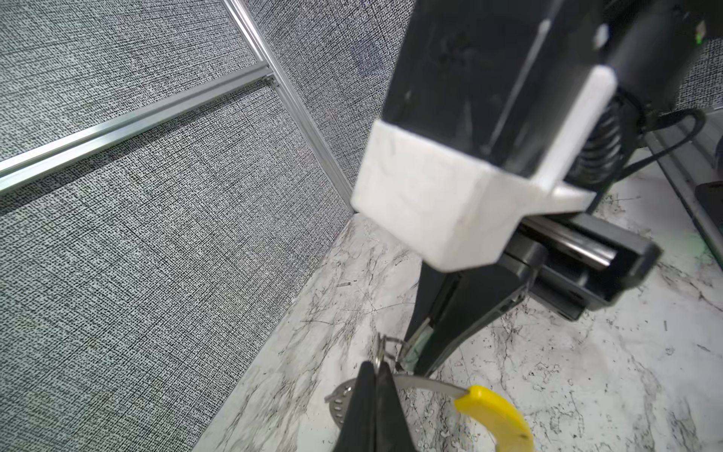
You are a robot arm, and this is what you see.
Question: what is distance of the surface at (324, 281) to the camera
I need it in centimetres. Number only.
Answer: 64.9

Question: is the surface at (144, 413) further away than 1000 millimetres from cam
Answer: No

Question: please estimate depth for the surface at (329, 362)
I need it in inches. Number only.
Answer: 17.5

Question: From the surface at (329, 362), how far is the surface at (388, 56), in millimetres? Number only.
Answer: 625

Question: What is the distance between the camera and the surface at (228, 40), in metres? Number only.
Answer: 0.640

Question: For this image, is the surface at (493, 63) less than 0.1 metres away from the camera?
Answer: Yes

